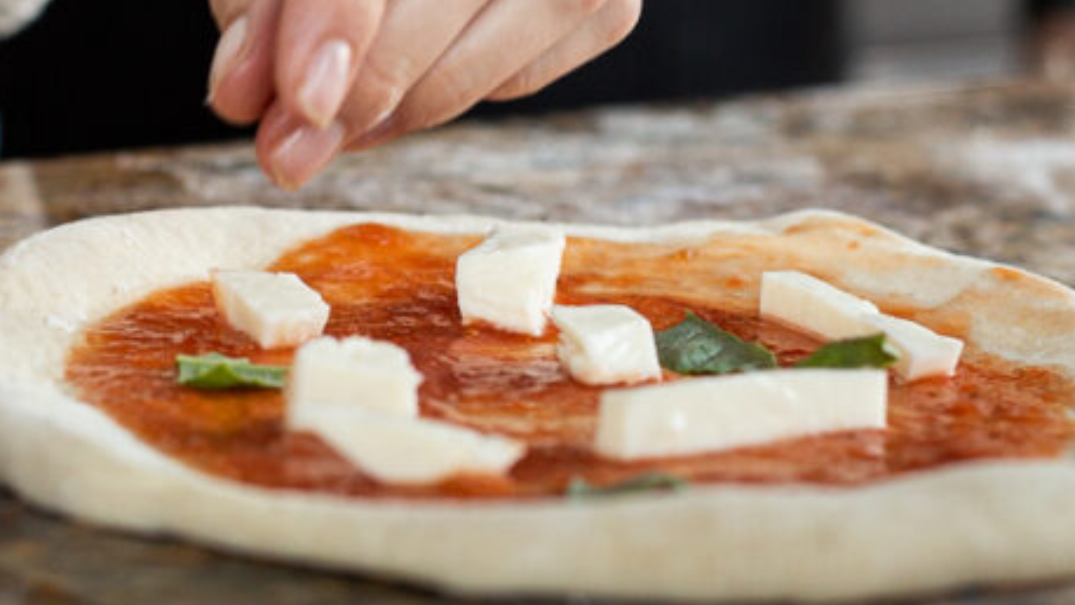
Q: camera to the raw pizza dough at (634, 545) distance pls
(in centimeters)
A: 55.8
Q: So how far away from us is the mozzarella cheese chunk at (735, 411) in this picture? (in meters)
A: 0.613
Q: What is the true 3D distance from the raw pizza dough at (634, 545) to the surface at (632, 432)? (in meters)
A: 0.052
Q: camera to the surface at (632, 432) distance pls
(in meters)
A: 0.607
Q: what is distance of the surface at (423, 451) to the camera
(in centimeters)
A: 59.4
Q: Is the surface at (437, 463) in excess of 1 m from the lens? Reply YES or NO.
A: NO.
